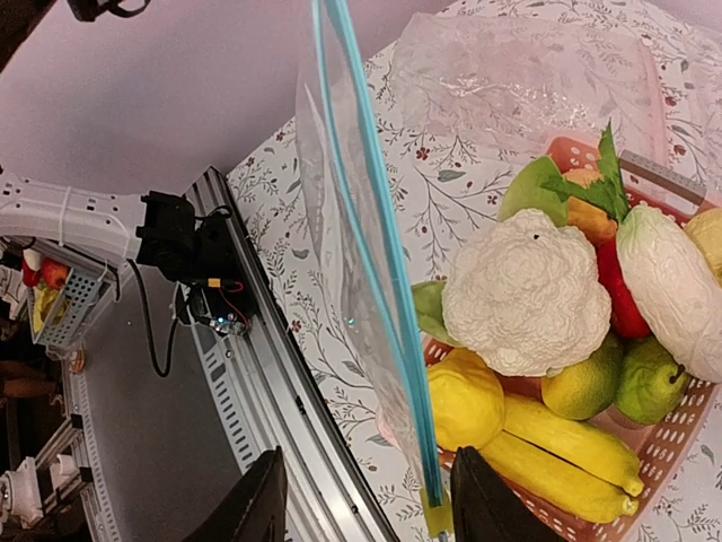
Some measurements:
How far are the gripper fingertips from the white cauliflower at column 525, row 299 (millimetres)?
146 millimeters

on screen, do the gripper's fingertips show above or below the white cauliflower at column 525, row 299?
below

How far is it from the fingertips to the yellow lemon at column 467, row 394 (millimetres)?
166 millimeters

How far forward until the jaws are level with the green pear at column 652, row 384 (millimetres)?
82 millimeters

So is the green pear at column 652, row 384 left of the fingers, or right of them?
right

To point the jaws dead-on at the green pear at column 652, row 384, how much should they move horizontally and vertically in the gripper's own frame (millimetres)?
right by 190 millimeters; down by 65 millimeters

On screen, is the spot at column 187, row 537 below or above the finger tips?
below

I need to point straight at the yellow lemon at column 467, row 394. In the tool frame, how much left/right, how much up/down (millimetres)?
right by 69 millimeters; down by 91 millimeters

